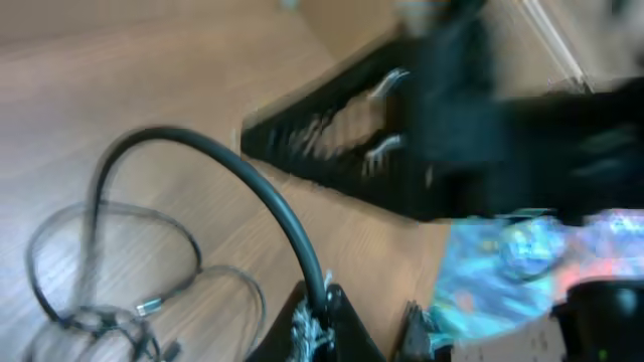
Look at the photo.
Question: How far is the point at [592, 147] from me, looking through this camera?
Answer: 12.6 cm

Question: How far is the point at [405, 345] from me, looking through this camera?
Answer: 61.8 cm

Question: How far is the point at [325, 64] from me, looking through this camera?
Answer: 89.9 cm

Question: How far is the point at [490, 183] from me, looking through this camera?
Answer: 11.7 cm

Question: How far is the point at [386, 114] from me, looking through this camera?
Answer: 11.6 cm

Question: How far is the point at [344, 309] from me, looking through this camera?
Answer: 7.4 cm

